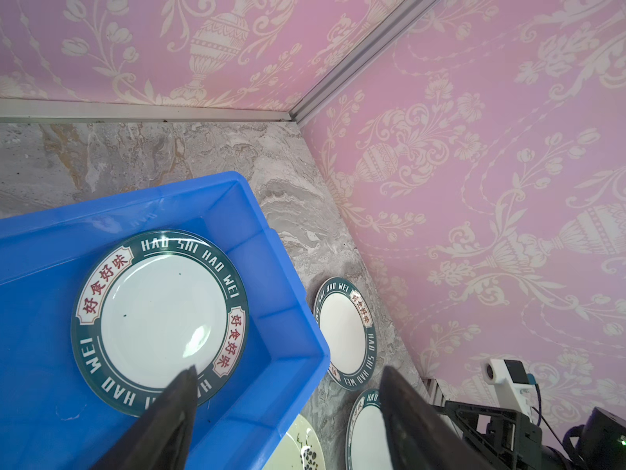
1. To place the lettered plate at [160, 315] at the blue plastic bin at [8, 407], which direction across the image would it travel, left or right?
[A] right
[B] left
B
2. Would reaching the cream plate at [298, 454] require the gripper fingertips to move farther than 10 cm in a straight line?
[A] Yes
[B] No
A
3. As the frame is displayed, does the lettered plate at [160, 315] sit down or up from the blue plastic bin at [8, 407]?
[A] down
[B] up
B
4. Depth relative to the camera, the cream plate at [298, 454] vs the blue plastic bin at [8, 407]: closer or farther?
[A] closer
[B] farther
B
